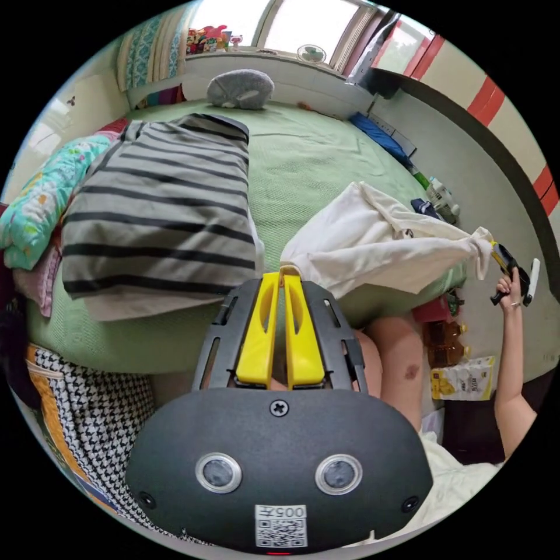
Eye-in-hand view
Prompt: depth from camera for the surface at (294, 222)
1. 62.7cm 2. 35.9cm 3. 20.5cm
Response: 2.

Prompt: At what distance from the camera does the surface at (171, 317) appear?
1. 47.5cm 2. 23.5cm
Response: 2.

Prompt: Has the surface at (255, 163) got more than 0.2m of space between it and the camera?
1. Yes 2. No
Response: 1.

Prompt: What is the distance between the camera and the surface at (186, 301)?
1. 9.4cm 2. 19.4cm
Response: 2.

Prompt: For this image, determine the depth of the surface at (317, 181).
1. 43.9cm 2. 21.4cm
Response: 1.

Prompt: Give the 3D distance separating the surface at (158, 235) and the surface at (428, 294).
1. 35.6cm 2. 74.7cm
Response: 2.

